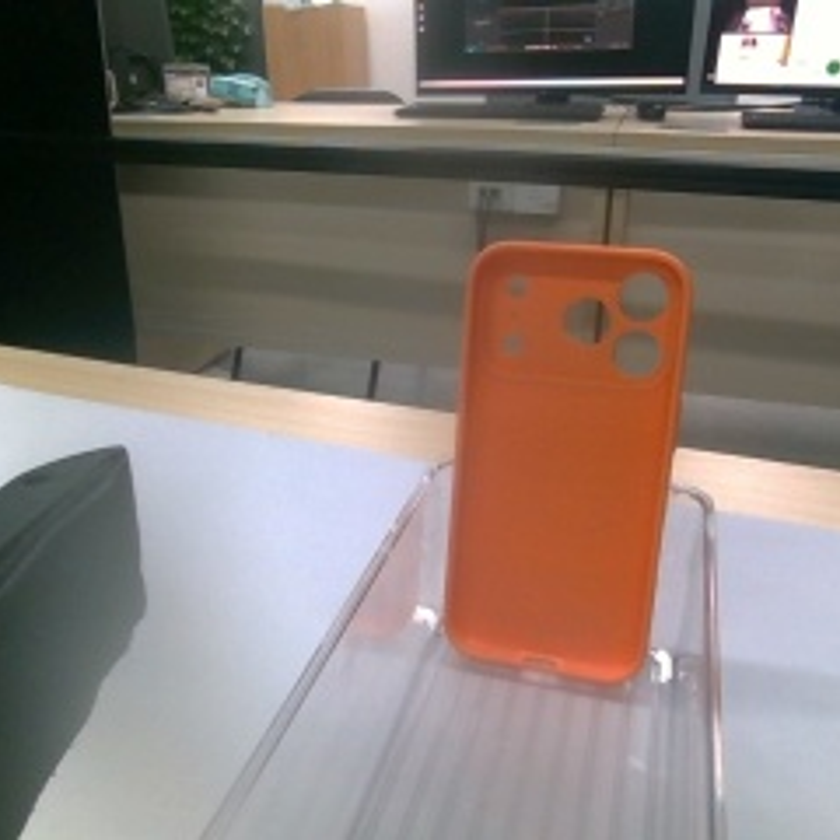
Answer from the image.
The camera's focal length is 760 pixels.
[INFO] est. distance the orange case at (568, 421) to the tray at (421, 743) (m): 0.120
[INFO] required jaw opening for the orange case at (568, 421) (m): 0.074
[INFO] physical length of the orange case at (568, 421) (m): 0.153
